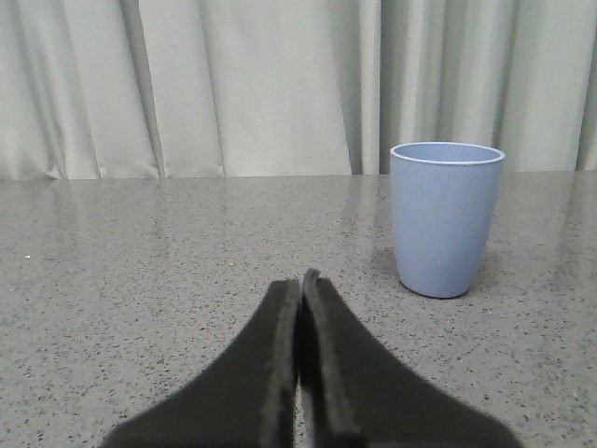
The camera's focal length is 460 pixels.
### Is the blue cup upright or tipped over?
The blue cup is upright.

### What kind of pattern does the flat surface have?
It has a fine speckled pattern.

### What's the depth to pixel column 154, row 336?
29.5 centimetres

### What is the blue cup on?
The grey tabletop

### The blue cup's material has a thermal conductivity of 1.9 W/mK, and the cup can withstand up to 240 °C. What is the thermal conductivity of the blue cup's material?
Its thermal conductivity is 1.9 W/mK.

